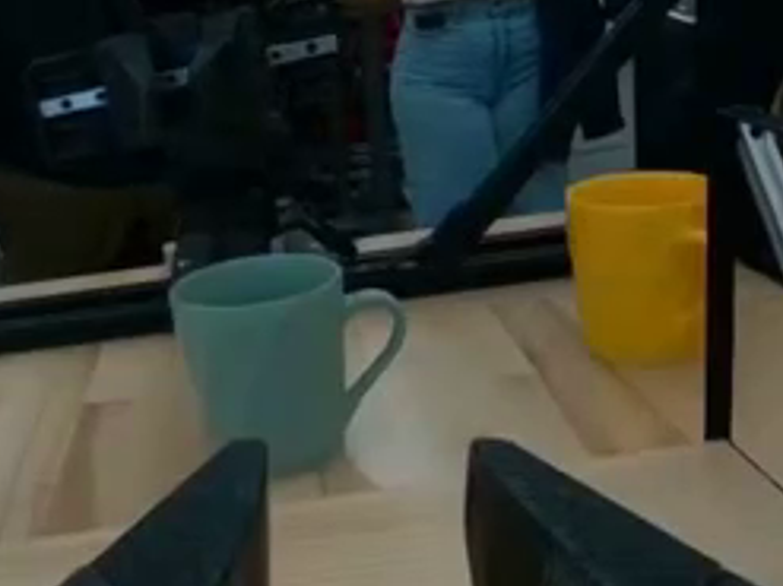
* **the teal green mug at (255,340) width, estimated (centimetres):** 12
* **distance from camera to the teal green mug at (255,340) (centimetres):** 51
